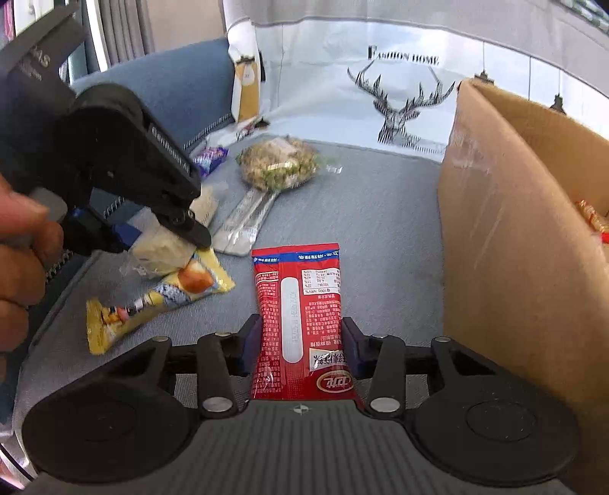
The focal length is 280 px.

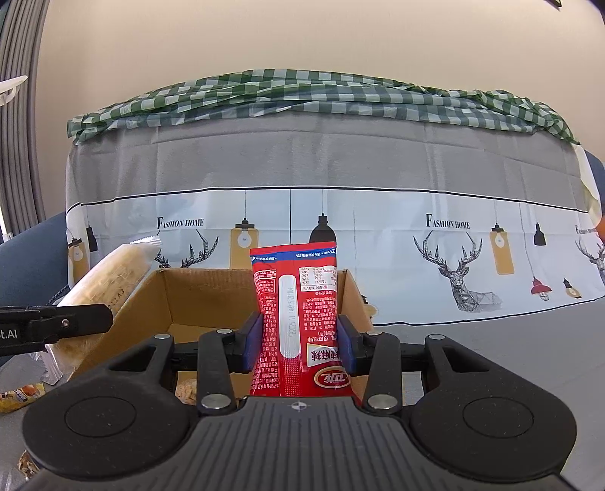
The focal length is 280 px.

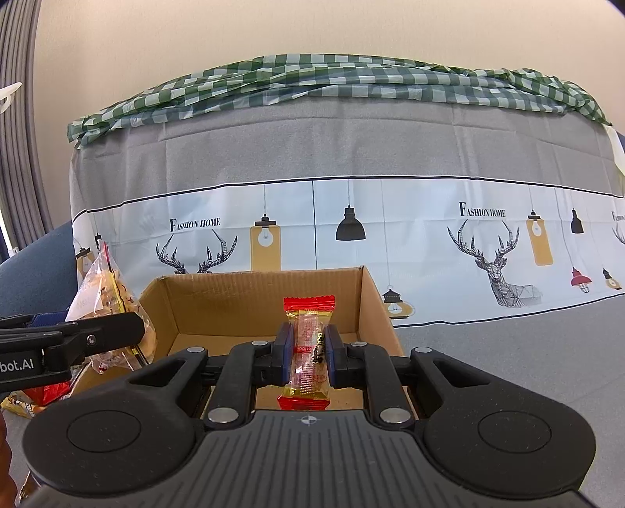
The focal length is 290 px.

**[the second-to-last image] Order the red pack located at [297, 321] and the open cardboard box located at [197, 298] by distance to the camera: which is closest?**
The nearer one is the red pack.

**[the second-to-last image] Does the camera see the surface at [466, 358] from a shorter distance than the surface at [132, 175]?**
yes

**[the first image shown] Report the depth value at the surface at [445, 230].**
The surface at [445, 230] sits about 239 mm away.

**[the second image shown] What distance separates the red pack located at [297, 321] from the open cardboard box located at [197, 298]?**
The distance is about 300 mm.

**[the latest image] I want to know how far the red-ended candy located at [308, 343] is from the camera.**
About 134 mm.

